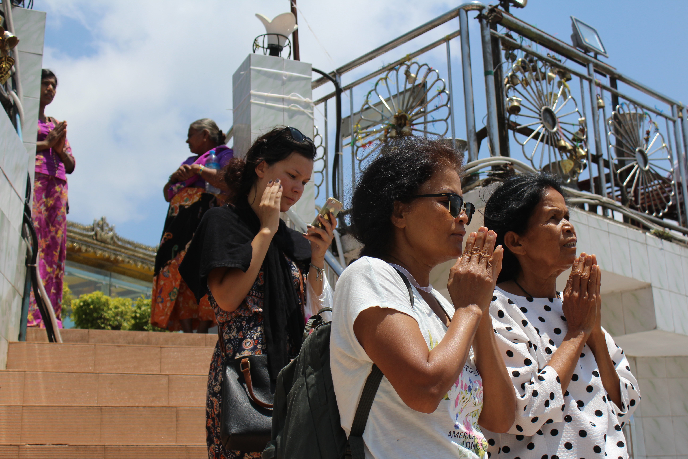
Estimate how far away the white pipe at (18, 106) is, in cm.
548.8
